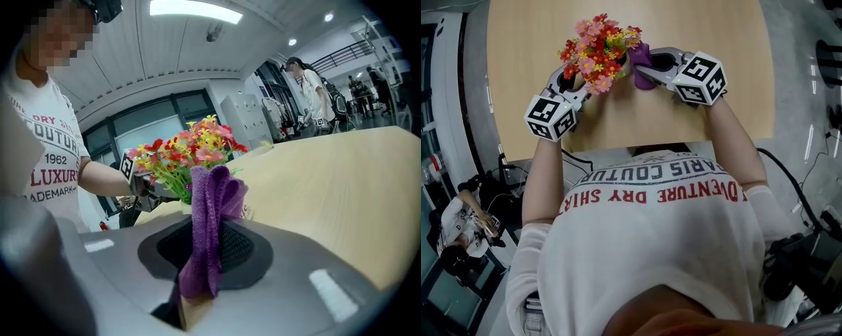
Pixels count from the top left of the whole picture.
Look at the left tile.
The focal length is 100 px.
Q: How far away from the viewer does pixel [181, 82] sit?
a: 1.98 m
b: 0.94 m
A: a
Q: How far away from the viewer does pixel [256, 109] sit?
a: 2.16 m
b: 1.29 m
c: 0.77 m
A: a
Q: How far away from the viewer does pixel [125, 144] sit?
a: 0.69 m
b: 3.30 m
c: 1.16 m
d: 1.96 m
A: d
